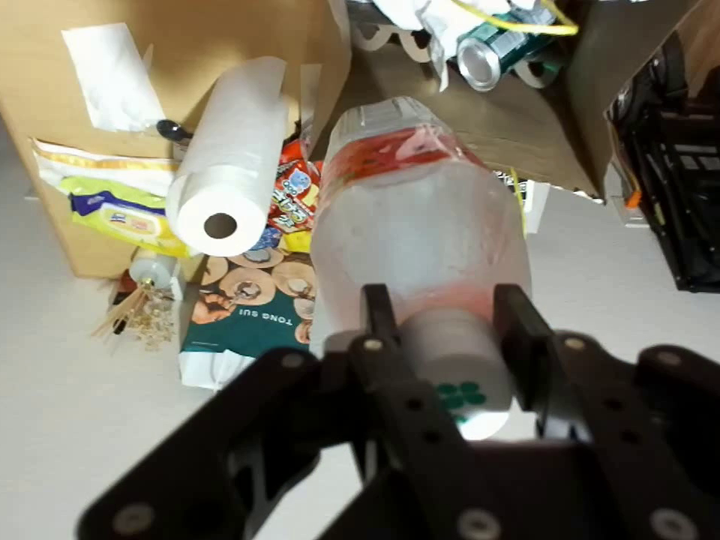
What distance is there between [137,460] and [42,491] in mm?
147

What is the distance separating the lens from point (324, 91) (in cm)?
50.6

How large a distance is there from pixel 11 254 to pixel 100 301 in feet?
0.868

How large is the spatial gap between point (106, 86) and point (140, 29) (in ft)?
0.373

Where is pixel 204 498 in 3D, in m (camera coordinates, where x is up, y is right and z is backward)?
(-0.035, -0.024, -0.083)

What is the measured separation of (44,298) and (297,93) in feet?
2.310

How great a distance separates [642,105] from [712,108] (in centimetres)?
17.3

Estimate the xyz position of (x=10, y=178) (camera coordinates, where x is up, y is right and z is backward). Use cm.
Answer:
(23.4, -88.9, -138.2)

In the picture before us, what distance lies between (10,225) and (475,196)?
4.497 feet

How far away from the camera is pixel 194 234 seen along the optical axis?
2.190ft

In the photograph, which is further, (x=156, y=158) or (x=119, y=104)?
(x=156, y=158)

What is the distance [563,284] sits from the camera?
4.089 feet

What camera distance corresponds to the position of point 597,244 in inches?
53.17

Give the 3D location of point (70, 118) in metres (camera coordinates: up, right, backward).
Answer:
(0.244, -0.467, -0.878)

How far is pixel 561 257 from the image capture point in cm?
130.5

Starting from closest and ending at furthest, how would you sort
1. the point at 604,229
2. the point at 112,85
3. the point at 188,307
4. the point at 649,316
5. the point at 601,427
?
1. the point at 601,427
2. the point at 112,85
3. the point at 188,307
4. the point at 649,316
5. the point at 604,229

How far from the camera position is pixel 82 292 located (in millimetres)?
1137

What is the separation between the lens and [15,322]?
1.075m

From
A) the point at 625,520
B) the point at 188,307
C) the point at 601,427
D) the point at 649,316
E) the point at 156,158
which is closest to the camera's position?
the point at 625,520

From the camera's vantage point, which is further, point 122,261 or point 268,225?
point 122,261

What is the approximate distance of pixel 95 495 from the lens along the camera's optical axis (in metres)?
0.864

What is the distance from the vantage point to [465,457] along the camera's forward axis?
0.083 metres

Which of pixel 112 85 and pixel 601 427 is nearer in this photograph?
pixel 601 427
